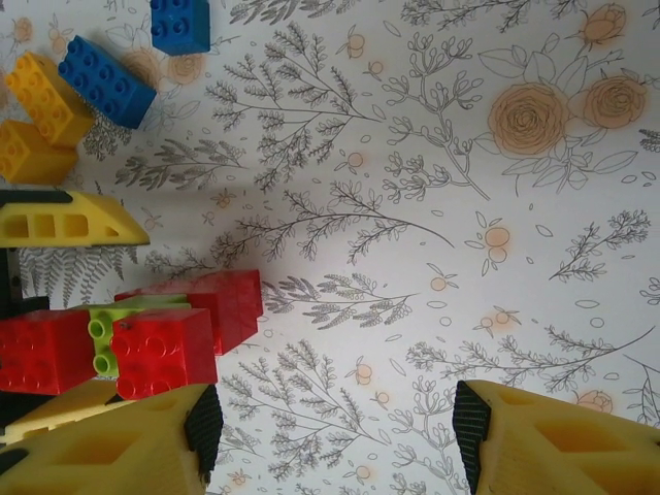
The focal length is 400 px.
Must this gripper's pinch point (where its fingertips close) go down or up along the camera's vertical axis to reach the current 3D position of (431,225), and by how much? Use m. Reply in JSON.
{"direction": "up", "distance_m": 0.048}

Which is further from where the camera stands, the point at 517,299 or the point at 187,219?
the point at 187,219

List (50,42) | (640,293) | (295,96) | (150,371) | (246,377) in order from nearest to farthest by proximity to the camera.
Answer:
(150,371) → (640,293) → (295,96) → (246,377) → (50,42)

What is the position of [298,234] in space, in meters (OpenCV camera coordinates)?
(-0.022, -0.008, 0.261)

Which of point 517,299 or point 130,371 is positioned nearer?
point 130,371

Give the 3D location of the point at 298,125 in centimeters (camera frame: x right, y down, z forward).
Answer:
(-2.2, -7.7, 25.4)

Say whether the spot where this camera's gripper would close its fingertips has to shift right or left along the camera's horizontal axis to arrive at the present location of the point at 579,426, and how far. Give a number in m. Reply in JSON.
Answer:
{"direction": "right", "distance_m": 0.042}

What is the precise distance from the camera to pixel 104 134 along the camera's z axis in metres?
0.299

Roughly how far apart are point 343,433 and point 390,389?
0.151 feet

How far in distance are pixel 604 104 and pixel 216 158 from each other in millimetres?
231

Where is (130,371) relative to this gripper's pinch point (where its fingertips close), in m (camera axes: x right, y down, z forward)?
(-0.078, 0.012, 0.059)

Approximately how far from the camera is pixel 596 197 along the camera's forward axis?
21.0cm

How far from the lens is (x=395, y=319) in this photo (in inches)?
9.76

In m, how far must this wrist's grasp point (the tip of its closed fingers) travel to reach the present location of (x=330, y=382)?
0.179

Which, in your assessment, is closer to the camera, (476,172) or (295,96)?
(476,172)

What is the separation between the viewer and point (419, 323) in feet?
0.800

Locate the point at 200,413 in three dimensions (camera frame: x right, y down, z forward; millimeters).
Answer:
(-27, 34, 83)

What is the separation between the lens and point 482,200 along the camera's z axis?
22.7 centimetres

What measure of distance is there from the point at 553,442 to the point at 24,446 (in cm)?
9.2

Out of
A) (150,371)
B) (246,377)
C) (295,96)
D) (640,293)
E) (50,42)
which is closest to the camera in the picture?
(150,371)

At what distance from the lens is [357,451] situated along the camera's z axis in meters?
0.263

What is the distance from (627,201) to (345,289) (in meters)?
0.161

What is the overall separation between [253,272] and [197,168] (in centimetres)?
8.5

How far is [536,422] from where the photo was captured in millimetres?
71

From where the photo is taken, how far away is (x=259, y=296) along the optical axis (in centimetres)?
25.9

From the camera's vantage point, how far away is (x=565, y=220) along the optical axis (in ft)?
0.707

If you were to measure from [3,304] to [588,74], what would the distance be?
0.324 meters
